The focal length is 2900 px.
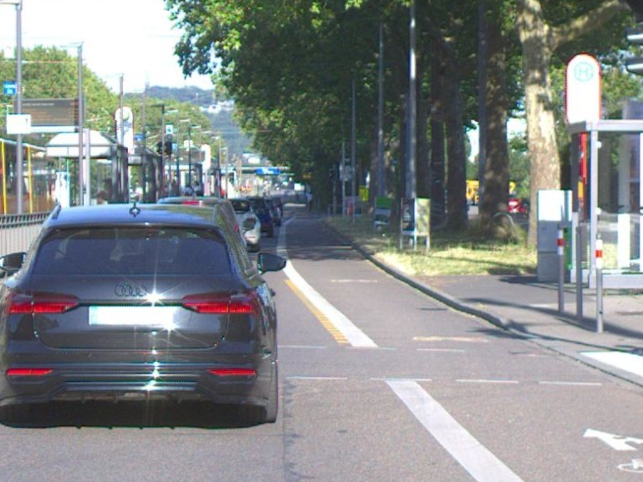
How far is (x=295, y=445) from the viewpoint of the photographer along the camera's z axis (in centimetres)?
1785

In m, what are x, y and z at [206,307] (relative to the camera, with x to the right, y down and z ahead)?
(-0.70, 0.40, 17.67)

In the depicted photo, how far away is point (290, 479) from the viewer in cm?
1580

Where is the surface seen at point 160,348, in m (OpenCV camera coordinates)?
(-0.98, 0.65, 17.64)

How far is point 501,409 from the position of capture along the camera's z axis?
20.7m

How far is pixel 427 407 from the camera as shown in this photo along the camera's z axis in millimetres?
20878

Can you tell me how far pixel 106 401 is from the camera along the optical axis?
57.9 feet

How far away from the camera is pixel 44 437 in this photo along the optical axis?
59.5 feet

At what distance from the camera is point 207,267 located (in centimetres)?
1772

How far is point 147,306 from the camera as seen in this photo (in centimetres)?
1751

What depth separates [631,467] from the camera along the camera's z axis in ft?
54.9

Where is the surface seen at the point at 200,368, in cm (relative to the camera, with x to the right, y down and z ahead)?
(-74, 77, 1760)

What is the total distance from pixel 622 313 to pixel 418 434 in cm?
1840
